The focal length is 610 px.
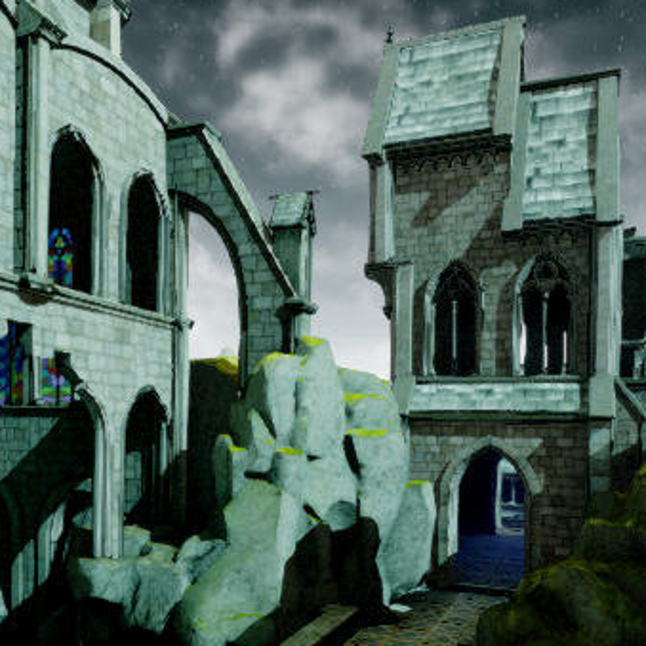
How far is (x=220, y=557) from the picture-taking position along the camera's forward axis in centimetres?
1589

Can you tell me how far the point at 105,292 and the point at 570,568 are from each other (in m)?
14.8

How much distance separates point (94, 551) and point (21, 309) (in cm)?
702

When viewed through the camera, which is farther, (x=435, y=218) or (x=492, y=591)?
(x=435, y=218)

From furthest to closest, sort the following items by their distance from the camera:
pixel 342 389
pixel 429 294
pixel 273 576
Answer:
pixel 429 294 → pixel 342 389 → pixel 273 576

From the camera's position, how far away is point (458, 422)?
2109 centimetres

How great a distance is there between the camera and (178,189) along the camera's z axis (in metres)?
21.4

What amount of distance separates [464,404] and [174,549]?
10.8 metres

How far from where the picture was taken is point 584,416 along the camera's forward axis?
1935 centimetres

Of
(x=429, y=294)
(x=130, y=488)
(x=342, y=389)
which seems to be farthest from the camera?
(x=429, y=294)

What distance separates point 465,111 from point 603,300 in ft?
28.5

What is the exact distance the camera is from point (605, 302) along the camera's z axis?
2028 cm

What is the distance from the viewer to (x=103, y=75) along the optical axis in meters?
19.5

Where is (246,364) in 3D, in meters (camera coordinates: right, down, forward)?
(-2.37, 1.41, 19.38)

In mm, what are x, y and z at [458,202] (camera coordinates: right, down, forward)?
(4998, -4228, 23268)

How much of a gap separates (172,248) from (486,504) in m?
20.1

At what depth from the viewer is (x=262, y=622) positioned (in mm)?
14496

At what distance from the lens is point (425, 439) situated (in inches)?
846

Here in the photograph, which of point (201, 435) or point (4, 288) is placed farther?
point (201, 435)

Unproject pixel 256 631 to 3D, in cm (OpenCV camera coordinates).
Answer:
(-171, 780, 1442)

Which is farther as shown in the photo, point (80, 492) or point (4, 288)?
point (80, 492)

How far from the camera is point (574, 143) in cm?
2306

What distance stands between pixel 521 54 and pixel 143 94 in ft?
47.6
